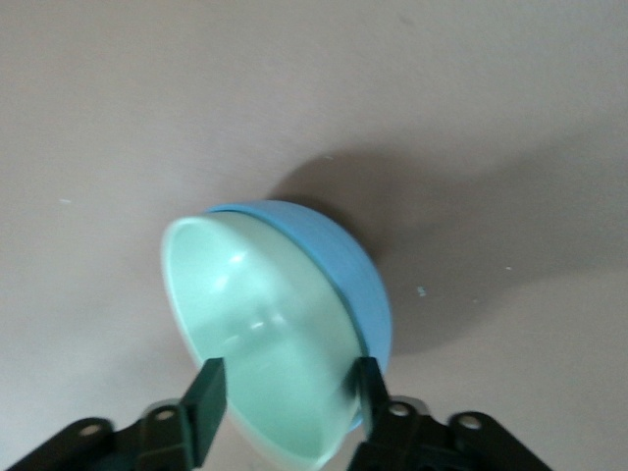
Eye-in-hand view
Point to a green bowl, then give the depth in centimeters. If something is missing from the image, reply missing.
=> <264, 334>, 21 cm
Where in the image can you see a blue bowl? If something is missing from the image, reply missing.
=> <365, 287>
